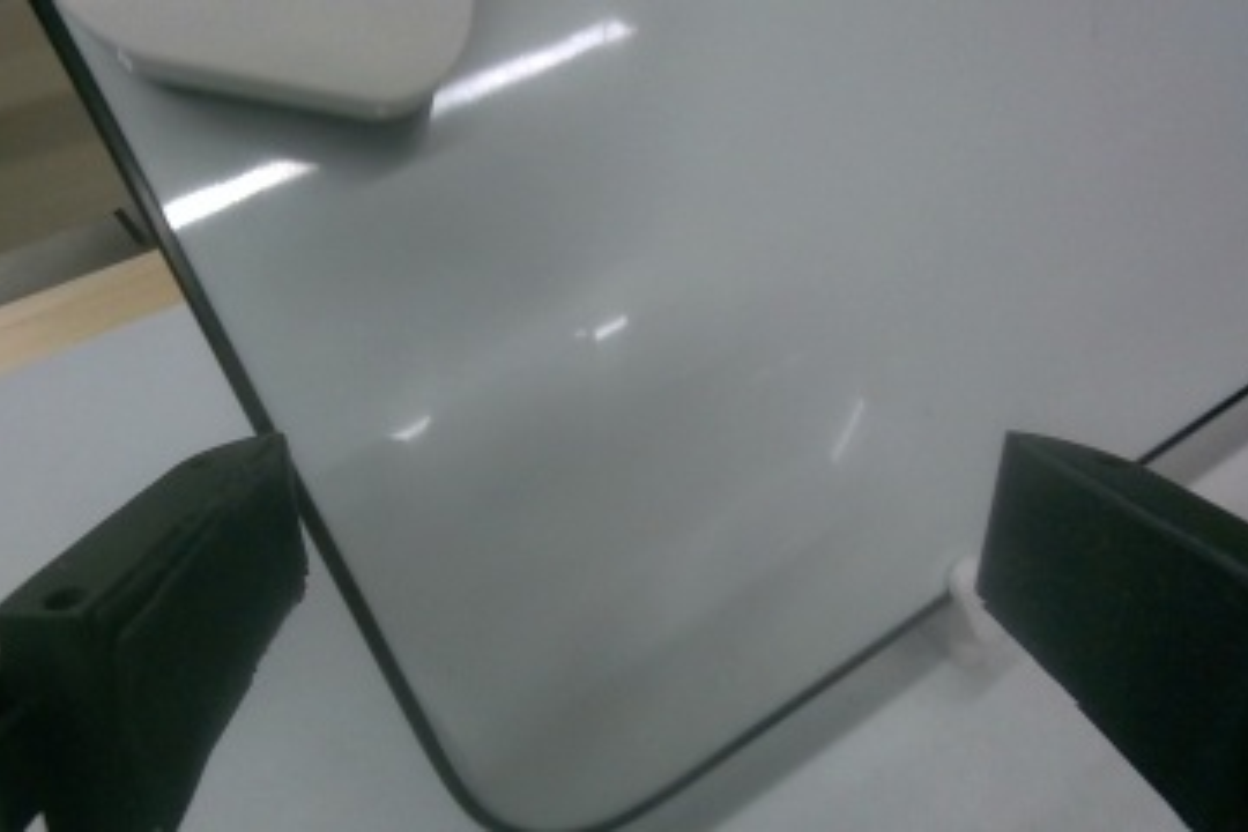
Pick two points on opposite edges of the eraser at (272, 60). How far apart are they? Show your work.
Physical size ≈ 5.4 cm
Edges: (119, 60), (455, 60)
Apparent size = 455 - 119 = 336 px
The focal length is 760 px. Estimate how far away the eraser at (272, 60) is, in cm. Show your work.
Distance from the camera = focal length · physical size / apparent size = 760 · 5.4 / 336 = 12.2 cm
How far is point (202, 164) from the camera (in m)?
0.125
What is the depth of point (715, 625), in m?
0.163
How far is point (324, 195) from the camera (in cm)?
13.2
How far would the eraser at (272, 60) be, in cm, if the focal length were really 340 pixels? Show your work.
Distance from the camera = focal length · physical size / apparent size = 340 · 5.4 / 336 = 5.5 cm
